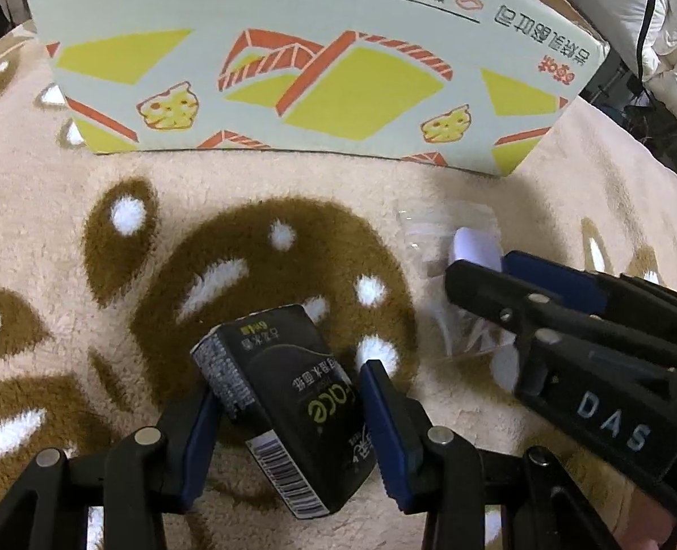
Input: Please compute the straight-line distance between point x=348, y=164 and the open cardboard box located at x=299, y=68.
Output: 6.0 cm
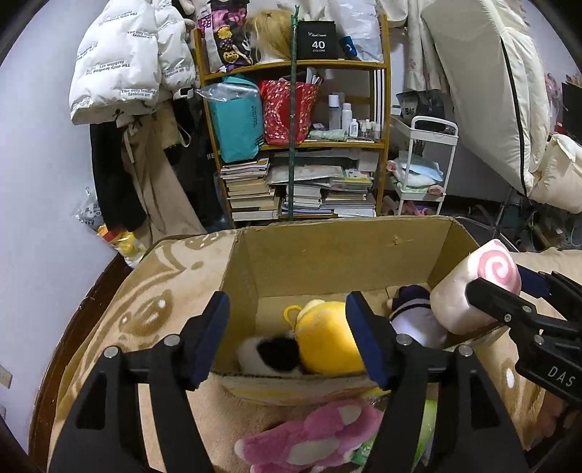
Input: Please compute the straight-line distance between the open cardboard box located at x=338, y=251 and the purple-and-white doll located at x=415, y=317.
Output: 10.5 cm
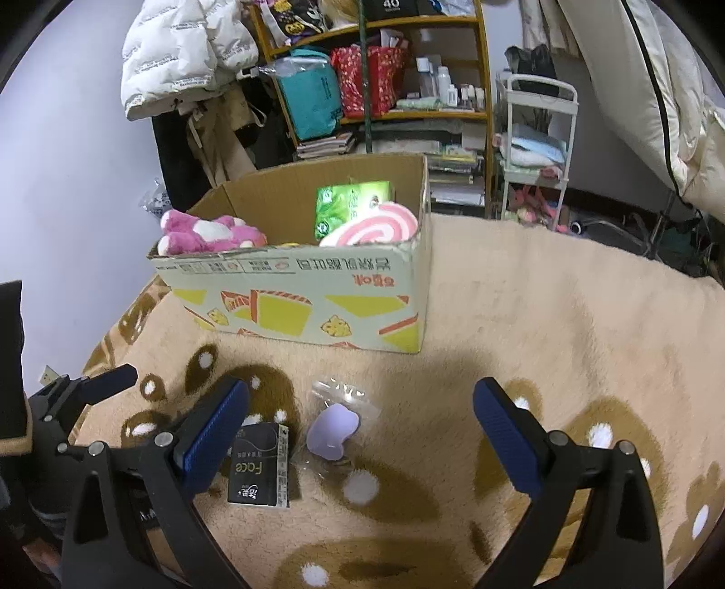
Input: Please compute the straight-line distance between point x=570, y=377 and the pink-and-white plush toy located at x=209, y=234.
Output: 34.6 cm
